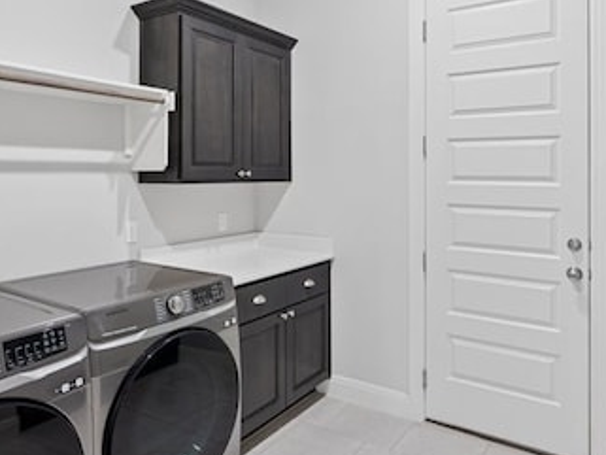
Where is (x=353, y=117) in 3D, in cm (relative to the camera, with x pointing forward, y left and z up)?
(299, -30, 65)

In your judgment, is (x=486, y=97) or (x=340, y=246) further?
(x=340, y=246)

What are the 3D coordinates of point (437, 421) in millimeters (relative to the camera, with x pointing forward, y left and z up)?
(2870, -722, -1040)

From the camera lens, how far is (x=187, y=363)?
186 cm

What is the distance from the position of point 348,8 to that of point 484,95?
0.99 meters

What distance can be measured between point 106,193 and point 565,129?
2.18 metres

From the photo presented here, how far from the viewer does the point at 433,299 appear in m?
2.81

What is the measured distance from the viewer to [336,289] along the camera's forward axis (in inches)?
124

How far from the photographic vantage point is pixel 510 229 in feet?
8.35

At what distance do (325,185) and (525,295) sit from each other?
1263 millimetres

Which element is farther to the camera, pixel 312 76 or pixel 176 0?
pixel 312 76

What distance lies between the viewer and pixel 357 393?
311cm

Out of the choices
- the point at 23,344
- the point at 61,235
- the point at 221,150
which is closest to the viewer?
the point at 23,344

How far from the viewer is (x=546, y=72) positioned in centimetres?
238

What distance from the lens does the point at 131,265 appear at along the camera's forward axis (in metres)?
2.44

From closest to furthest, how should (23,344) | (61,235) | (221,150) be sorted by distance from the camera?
(23,344) → (61,235) → (221,150)

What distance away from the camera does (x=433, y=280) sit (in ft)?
9.20

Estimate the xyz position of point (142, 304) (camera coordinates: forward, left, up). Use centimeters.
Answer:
(170, 53, -25)

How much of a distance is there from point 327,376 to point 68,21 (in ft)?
7.77

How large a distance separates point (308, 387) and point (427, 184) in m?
1.32

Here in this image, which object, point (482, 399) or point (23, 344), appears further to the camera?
point (482, 399)

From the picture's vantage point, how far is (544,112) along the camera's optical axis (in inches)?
94.8

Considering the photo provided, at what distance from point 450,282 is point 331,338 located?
0.85 metres
